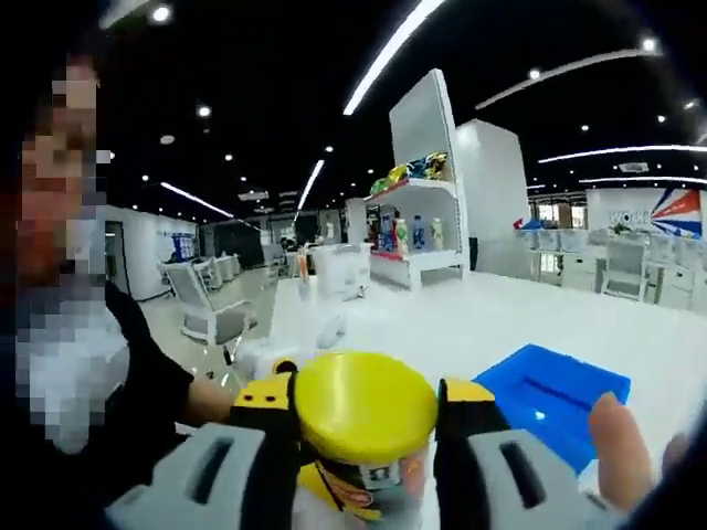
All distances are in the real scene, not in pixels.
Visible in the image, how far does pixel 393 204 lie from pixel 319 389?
5.360 ft

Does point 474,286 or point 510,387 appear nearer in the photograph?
point 510,387

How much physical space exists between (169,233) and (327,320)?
23.058 feet

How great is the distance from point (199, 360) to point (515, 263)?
148.71 inches

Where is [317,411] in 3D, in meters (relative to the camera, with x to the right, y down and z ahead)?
(-0.019, 0.056, 0.076)

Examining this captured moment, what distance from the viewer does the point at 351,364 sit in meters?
0.105

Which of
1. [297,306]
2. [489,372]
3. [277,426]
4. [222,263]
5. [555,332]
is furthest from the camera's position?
[222,263]

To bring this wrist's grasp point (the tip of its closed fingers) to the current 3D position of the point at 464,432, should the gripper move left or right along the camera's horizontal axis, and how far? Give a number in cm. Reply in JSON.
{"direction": "right", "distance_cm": 2.2}

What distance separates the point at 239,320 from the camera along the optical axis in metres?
1.402

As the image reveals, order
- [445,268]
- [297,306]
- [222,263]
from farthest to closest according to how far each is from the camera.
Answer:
[222,263] > [445,268] > [297,306]

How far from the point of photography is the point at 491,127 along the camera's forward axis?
258.6 cm

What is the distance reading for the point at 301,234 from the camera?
22.284 ft

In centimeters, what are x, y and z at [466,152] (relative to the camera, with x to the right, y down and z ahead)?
(138.0, -155.0, 270.0)

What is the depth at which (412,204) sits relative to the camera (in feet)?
4.884

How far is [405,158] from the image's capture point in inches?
63.32

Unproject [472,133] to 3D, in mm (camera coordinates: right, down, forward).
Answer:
(1440, -1803, 2537)

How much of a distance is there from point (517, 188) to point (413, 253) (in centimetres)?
278.7

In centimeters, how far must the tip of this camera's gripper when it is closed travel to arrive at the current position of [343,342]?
52.5

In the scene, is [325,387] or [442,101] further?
[442,101]

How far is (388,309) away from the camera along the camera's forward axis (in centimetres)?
86.7

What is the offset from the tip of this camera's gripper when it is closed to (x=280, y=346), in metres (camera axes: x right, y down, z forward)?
(-0.100, 0.028, 0.093)

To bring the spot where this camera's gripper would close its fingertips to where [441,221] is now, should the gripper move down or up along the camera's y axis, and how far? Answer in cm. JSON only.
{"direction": "up", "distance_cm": 31.8}

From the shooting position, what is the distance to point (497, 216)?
2631 mm

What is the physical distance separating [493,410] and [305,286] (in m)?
1.410

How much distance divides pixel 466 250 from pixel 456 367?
926mm

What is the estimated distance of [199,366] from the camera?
1707 mm

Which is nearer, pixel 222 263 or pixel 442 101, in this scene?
pixel 442 101
